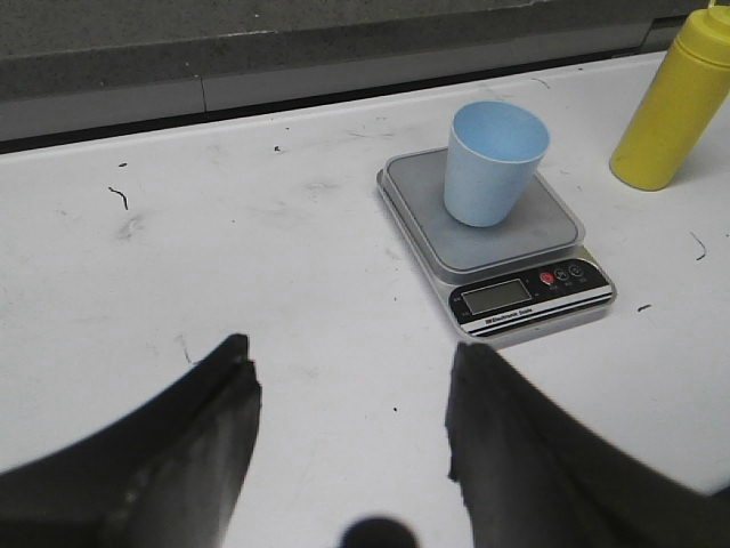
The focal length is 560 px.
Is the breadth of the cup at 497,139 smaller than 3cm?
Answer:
No.
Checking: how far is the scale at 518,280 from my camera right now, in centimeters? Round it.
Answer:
46
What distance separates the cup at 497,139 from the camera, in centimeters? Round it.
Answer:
46
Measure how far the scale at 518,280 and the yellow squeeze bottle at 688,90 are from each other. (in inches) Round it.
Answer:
9
